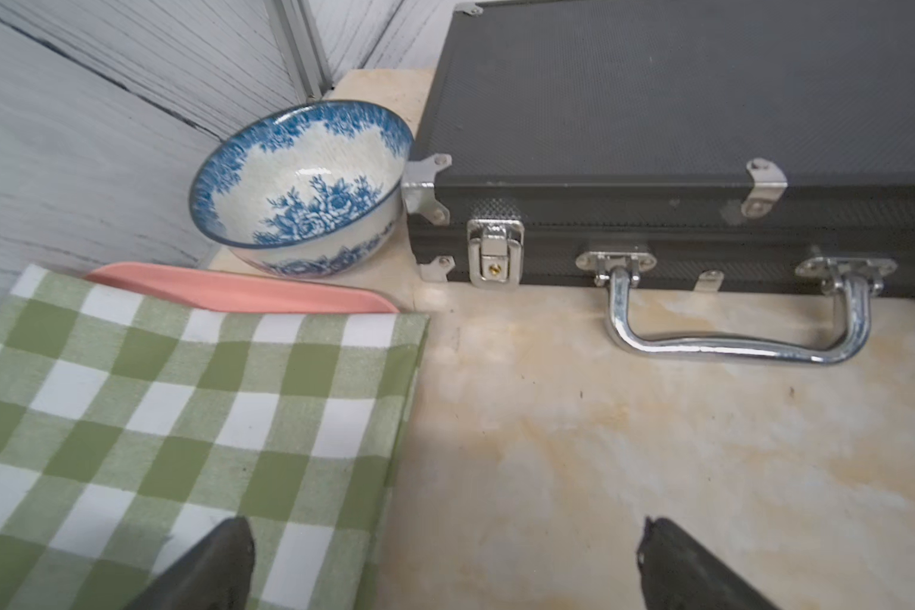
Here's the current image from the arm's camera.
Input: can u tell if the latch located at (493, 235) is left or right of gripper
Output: right
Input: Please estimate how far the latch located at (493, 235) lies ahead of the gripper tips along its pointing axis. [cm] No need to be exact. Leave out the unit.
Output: 10
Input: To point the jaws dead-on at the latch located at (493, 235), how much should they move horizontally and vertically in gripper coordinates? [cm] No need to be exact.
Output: 3 to the right and 3 up
